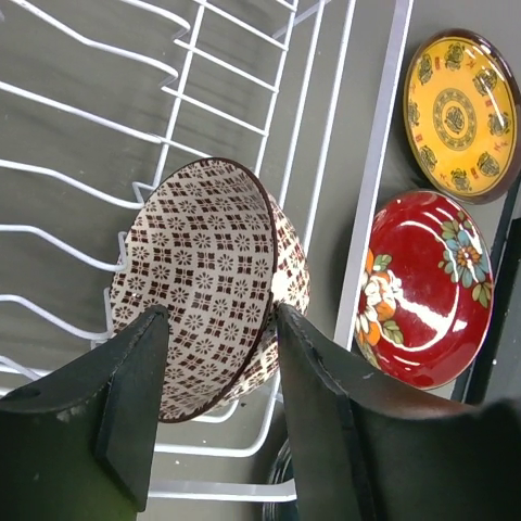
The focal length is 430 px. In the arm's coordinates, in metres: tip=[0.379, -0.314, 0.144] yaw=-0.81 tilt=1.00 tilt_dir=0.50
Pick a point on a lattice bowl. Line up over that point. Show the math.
Lattice bowl: pixel (202, 261)
Going straight down, the gripper lands at: (173, 309)
Offset right in the image: about 0.014 m
Offset up in the image: about 0.024 m
Image right, in the arm's axes = (cos(yaw), sin(yaw)) = (cos(-0.81), sin(-0.81)) = (0.689, -0.724)
Image up, in the arm's axes = (-sin(yaw), cos(yaw)) = (0.724, 0.689)
Move = offset right * image right + offset up * image up = 0.014 * (0.689, -0.724) + 0.024 * (0.724, 0.689) = (0.027, 0.006) m
New position = tip + move = (0.379, -0.314) + (0.027, 0.006) = (0.406, -0.308) m
Length of the move = sqrt(0.027^2 + 0.006^2) = 0.028 m
Lined up before moving (within 0.02 m)? 0.028 >= 0.02, so no
